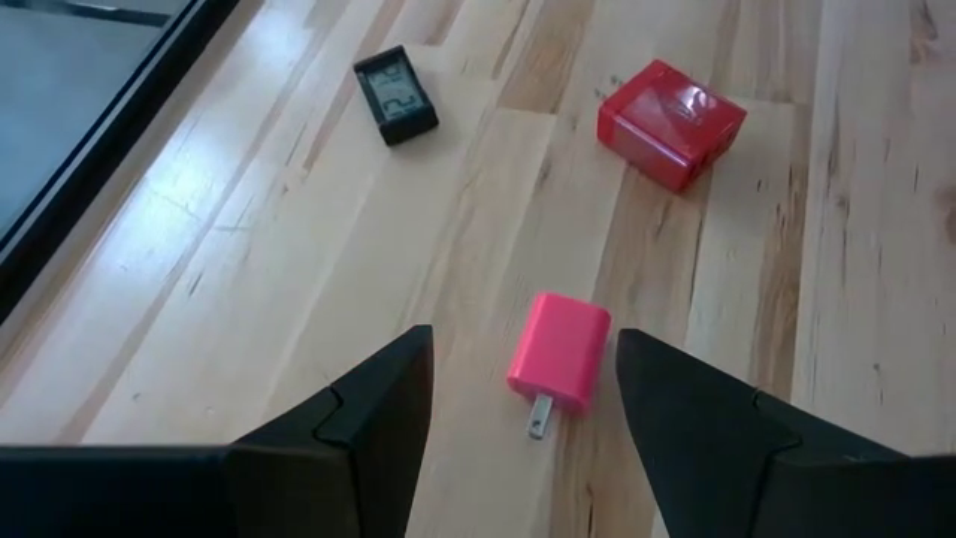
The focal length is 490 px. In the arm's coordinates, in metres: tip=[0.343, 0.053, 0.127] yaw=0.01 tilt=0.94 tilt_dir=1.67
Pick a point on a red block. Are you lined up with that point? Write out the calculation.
Red block: at (671, 123)
Spot straight below the gripper: (539, 464)
Error right in the image ≈ 0.074 m
Error up in the image ≈ 0.146 m
Image right, in the arm's axes = (cos(yaw), sin(yaw)) = (cos(0.01), sin(0.01)) = (1.000, 0.010)
Image up, in the arm's axes = (-sin(yaw), cos(yaw)) = (-0.010, 1.000)
Move = error right × image right + error up × image up = 0.074 × (1.000, 0.010) + 0.146 × (-0.010, 1.000) = (0.073, 0.147) m
New position = tip + move = (0.343, 0.053) + (0.073, 0.147) = (0.416, 0.200) m
Distance to move = √(0.073² + 0.147²) = 0.164 m
Lined up (within 0.02 m)? 0.164 ≥ 0.02, so no
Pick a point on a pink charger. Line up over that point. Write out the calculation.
Pink charger: at (557, 356)
Spot straight below the gripper: (539, 464)
Error right in the image ≈ 0.009 m
Error up in the image ≈ 0.032 m
Image right, in the arm's axes = (cos(yaw), sin(yaw)) = (cos(0.01), sin(0.01)) = (1.000, 0.010)
Image up, in the arm's axes = (-sin(yaw), cos(yaw)) = (-0.010, 1.000)
Move = error right × image right + error up × image up = 0.009 × (1.000, 0.010) + 0.032 × (-0.010, 1.000) = (0.009, 0.032) m
New position = tip + move = (0.343, 0.053) + (0.009, 0.032) = (0.352, 0.085) m
Distance to move = √(0.009² + 0.032²) = 0.033 m
Lined up before moving (within 0.02 m)? 0.033 ≥ 0.02, so no
